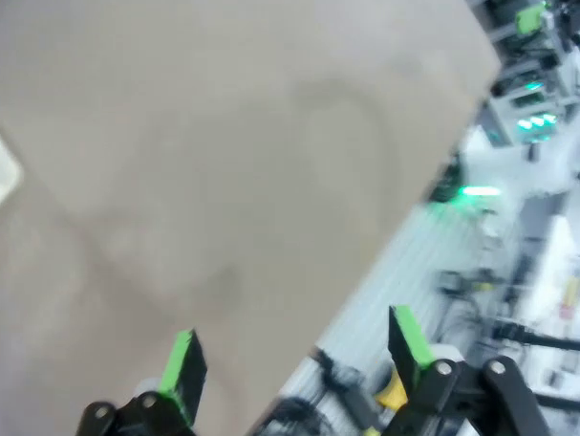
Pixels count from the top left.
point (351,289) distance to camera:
41 centimeters
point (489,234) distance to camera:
76 centimeters
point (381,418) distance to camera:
55 centimeters
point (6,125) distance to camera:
24 centimeters
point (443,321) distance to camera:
70 centimeters
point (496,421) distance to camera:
8 centimeters
